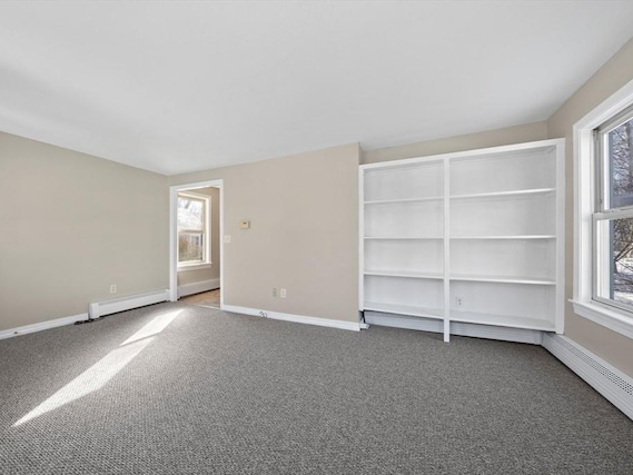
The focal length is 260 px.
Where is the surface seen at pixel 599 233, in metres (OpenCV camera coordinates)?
(2.30, -0.04, 2.21)

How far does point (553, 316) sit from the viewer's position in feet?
9.06

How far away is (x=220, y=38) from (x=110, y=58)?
816mm

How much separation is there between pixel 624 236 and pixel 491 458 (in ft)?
6.13

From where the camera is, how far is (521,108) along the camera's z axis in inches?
101

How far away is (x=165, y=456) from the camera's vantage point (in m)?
1.31

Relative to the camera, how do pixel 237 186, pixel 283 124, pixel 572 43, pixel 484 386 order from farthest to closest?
pixel 237 186 > pixel 283 124 > pixel 484 386 > pixel 572 43

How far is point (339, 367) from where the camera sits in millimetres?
2326

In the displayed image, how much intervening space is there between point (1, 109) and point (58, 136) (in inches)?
25.9

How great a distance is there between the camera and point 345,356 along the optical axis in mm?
2546

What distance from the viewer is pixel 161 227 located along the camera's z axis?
460 centimetres

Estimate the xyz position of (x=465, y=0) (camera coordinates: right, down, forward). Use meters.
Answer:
(0.78, -1.25, 1.39)

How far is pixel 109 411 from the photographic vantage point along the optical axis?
64.6 inches

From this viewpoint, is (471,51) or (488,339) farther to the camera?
(488,339)

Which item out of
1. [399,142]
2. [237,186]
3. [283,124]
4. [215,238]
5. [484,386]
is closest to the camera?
[484,386]

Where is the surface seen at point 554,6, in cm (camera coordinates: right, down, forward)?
(128, -125, 145)

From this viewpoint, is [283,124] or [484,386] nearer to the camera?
[484,386]

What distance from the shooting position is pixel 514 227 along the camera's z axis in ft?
9.68

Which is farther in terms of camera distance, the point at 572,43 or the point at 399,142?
the point at 399,142

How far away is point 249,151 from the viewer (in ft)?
11.6

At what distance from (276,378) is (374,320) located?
5.86 ft

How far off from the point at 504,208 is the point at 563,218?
53 cm

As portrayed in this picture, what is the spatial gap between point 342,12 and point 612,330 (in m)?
2.77
